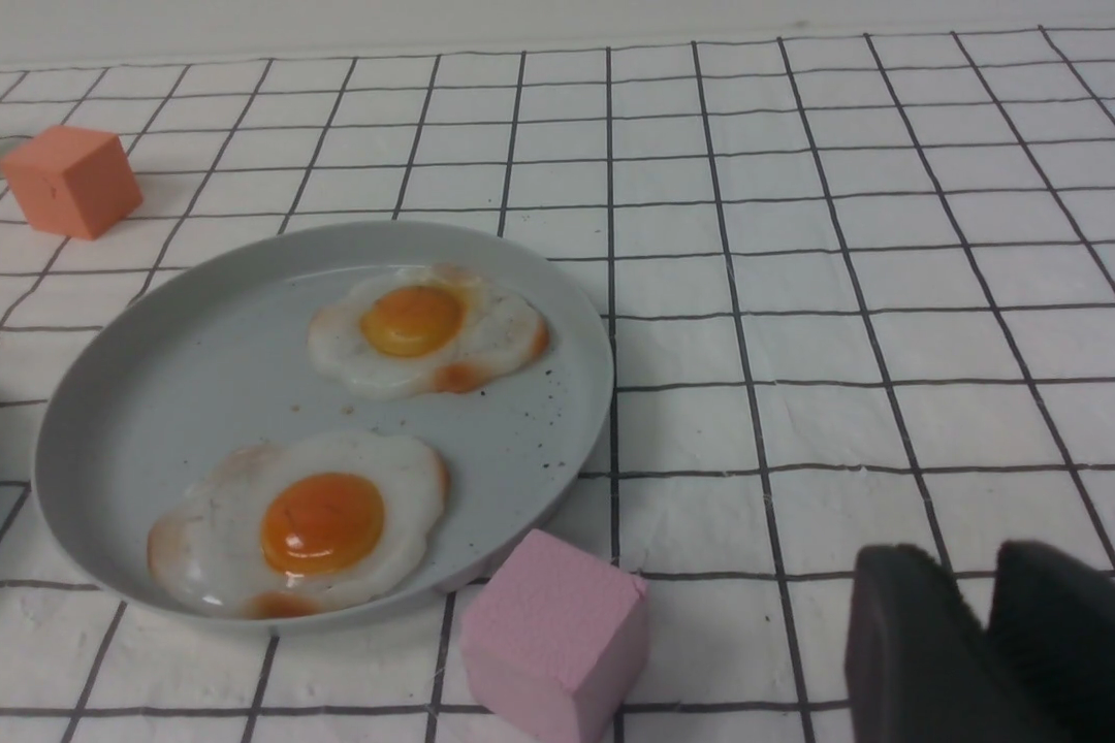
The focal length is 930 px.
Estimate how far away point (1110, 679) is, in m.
0.09
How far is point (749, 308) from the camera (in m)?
0.36
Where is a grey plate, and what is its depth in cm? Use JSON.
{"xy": [181, 362], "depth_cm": 35.0}
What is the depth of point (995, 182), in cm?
40.9
